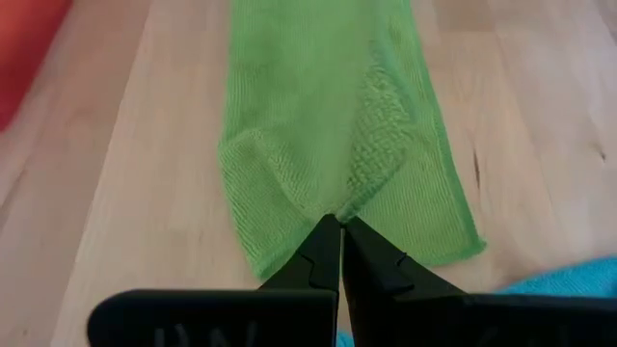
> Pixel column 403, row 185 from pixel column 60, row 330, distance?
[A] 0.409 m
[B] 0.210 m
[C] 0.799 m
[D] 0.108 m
B
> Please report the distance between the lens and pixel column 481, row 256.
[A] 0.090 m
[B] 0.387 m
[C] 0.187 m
C
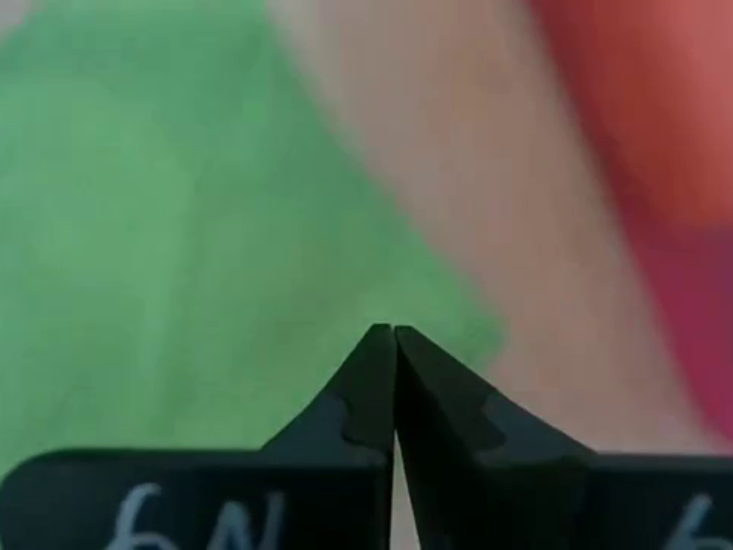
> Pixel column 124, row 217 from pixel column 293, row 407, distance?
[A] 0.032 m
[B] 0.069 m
B
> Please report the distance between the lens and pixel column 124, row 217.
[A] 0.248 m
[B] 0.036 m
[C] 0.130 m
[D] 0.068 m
C
